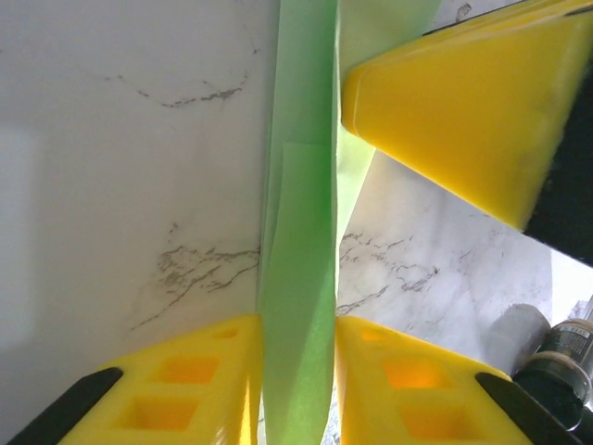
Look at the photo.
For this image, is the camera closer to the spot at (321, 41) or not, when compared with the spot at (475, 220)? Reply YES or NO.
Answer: YES
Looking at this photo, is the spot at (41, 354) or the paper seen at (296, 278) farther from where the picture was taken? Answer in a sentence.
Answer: The paper seen at (296, 278) is the more distant one.
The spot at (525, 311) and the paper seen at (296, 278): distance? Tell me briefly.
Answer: Around 9 in, point to point.
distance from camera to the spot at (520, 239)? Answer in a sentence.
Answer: The spot at (520, 239) sits about 9 in away.
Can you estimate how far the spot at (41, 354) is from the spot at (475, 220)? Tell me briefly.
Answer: Approximately 7 in.
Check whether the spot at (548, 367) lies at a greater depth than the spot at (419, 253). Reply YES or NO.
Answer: YES
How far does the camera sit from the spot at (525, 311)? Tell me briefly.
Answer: Estimated at 10 in.
